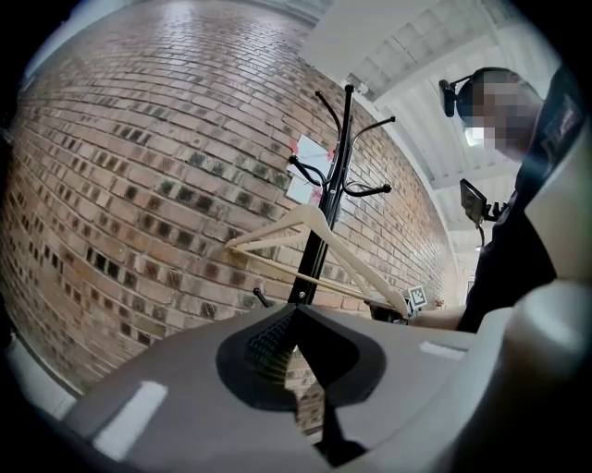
> Measure how far the spot at pixel (178, 260) and the spot at pixel (368, 142) are from each other. (Unit: inches) Digits only.
46.2
> The spot at pixel (295, 246) is less than 30 inches from camera, true? Yes or no?
Yes
> camera to the spot at pixel (248, 155) distance pls
(Unit: inches) Digits only.
17.1
